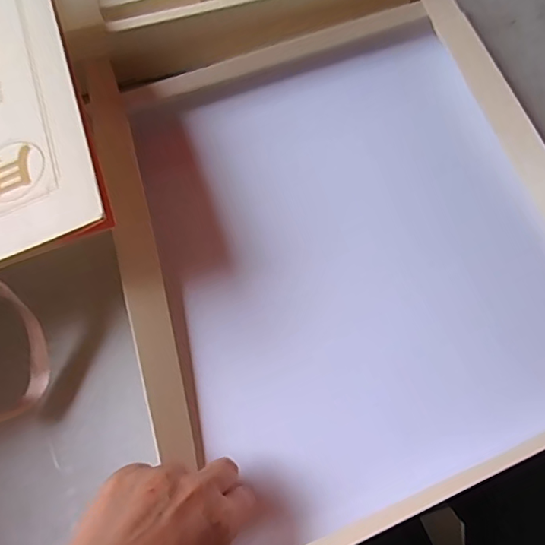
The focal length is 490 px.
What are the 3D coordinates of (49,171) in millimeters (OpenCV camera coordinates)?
(-136, -61, 337)

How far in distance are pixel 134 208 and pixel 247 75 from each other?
0.171 metres

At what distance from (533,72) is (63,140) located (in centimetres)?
40.7

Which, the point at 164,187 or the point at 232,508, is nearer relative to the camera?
the point at 232,508

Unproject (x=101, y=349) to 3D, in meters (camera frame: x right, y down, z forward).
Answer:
(-0.131, 0.062, 0.404)

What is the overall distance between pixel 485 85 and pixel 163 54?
11.22 inches

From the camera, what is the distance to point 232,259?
0.416 meters

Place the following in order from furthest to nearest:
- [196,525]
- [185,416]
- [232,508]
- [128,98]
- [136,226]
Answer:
[128,98] > [136,226] > [185,416] > [232,508] > [196,525]

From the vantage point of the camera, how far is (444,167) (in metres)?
0.410

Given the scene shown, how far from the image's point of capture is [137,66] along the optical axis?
0.472 m

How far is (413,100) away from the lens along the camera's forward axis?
43.5 cm

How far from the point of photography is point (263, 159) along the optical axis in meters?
0.456

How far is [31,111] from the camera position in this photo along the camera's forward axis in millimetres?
362

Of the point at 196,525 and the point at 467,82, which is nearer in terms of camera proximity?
the point at 196,525

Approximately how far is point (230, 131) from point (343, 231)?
137mm

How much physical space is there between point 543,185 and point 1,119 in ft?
1.296

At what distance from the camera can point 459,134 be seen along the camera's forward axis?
1.341 ft

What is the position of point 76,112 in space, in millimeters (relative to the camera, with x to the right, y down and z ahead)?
(-125, -103, 352)

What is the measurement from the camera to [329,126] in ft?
1.495

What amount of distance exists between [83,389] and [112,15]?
0.322 metres

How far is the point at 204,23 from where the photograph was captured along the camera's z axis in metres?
0.474

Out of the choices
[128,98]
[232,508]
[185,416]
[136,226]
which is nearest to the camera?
[232,508]

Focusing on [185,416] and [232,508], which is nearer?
[232,508]
